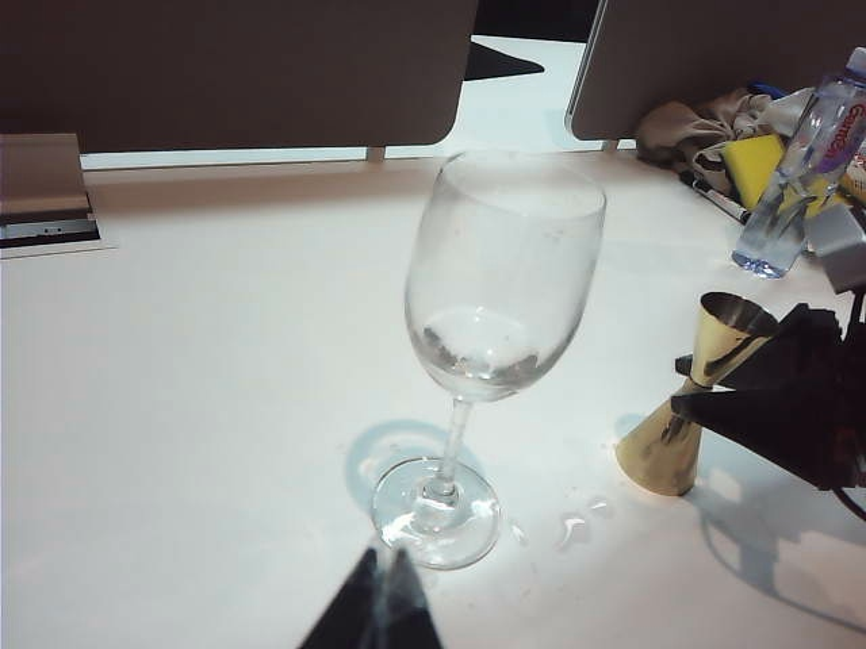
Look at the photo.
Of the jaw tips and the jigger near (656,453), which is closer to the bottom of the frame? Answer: the jaw tips
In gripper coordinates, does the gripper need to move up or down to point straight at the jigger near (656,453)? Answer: down
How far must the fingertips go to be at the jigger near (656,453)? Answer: 32.8 cm
